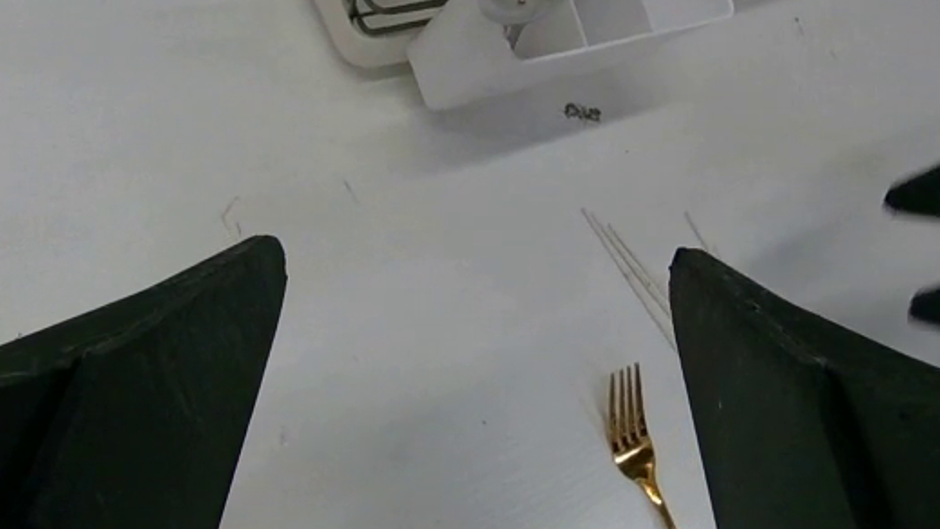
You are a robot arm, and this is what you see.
In the left-right direction, the fork near <633, 448> is displaced from the claw by 8.1 cm to the right.
